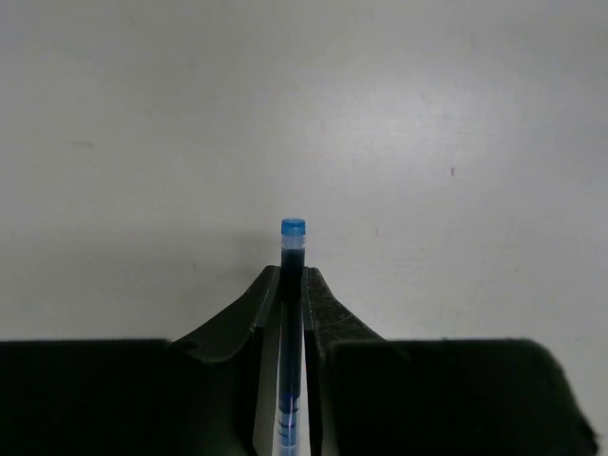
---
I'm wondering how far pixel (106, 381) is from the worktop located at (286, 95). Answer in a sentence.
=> A straight line from the worktop located at (286, 95) to pixel (106, 381) would be 17.9 cm long.
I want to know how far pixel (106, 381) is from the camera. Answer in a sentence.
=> The camera is separated from pixel (106, 381) by 3.2 cm.
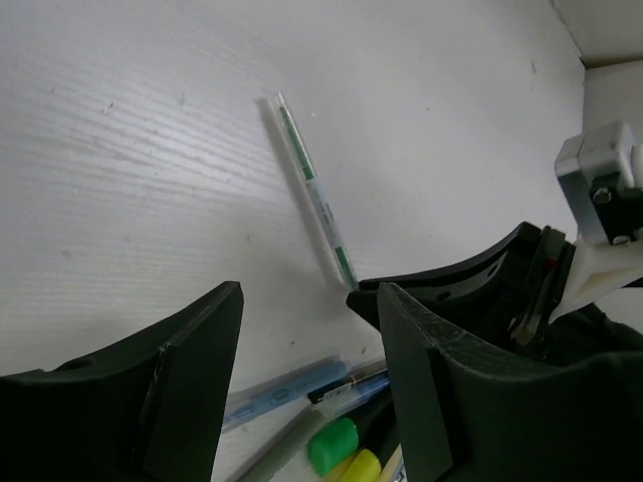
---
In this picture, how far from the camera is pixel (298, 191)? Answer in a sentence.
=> The estimated depth of pixel (298, 191) from the camera is 25.0 cm.
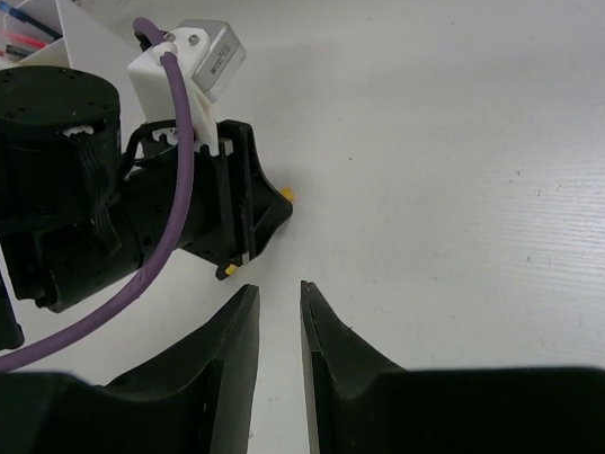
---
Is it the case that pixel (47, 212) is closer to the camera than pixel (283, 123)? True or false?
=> True
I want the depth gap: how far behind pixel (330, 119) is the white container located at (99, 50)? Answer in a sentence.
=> In this image, the white container located at (99, 50) is behind pixel (330, 119) by roughly 8.0 cm.
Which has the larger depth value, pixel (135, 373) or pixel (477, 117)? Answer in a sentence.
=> Seen from the camera, of pixel (135, 373) and pixel (477, 117) the further one is pixel (477, 117).
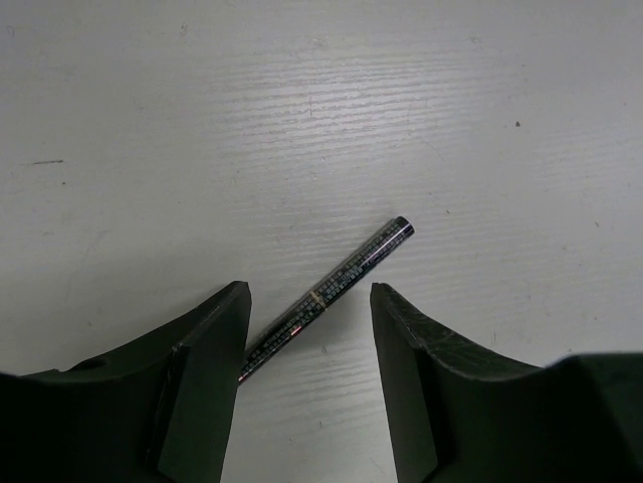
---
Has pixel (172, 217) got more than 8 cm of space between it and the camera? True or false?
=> True
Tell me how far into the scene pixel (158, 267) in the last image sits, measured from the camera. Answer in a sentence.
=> Measured from the camera, pixel (158, 267) in the last image is 14.8 cm away.
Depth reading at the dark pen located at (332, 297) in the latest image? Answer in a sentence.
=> The dark pen located at (332, 297) in the latest image sits 16.0 cm from the camera.
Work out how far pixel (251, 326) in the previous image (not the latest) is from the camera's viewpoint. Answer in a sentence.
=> Relative to the camera, pixel (251, 326) in the previous image (not the latest) sits at a depth of 11.5 cm.
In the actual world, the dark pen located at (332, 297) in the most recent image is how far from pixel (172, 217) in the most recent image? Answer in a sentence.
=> The Euclidean distance from the dark pen located at (332, 297) in the most recent image to pixel (172, 217) in the most recent image measures 6.9 cm.
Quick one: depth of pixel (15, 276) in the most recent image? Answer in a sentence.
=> The range from the camera to pixel (15, 276) in the most recent image is 13.8 cm.
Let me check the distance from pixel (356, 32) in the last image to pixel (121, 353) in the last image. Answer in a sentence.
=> The straight-line distance between pixel (356, 32) in the last image and pixel (121, 353) in the last image is 14.1 cm.
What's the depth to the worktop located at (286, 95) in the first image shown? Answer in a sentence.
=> The camera sees the worktop located at (286, 95) in the first image shown at a depth of 19.0 cm.
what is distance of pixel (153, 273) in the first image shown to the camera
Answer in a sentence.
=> The picture puts pixel (153, 273) in the first image shown at a depth of 19.4 cm.
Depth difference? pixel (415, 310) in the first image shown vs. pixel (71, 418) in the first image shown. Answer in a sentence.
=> The offset in depth of pixel (415, 310) in the first image shown relative to pixel (71, 418) in the first image shown is 17.6 cm.
